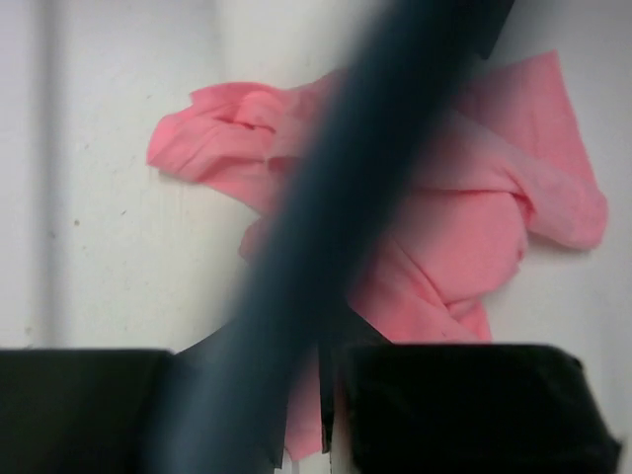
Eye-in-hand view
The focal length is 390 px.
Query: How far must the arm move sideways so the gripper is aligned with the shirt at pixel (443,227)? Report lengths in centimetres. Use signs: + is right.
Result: 9
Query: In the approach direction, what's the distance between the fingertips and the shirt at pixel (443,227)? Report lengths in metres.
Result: 0.09
